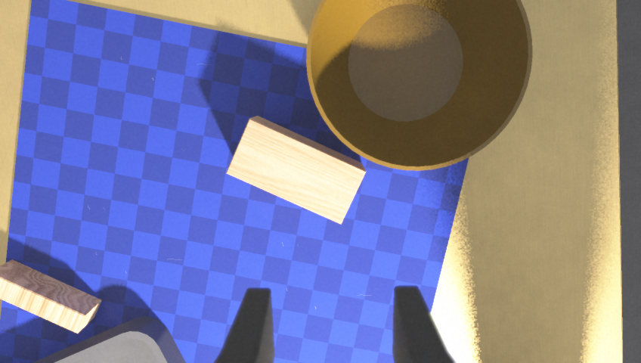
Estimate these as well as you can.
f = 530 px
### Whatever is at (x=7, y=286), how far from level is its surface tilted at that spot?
1 degree.

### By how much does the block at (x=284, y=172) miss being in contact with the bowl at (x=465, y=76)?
12 millimetres.

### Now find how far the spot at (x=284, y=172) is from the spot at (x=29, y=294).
236 millimetres.

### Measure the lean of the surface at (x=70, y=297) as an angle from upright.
0 degrees.

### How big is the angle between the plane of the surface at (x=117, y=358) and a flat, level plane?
0 degrees.

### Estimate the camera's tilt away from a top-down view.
10 degrees.

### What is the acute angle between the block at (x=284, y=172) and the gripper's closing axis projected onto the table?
26 degrees.

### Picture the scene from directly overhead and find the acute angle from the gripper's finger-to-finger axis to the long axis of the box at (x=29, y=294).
27 degrees.

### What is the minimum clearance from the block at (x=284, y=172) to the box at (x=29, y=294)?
172 millimetres.

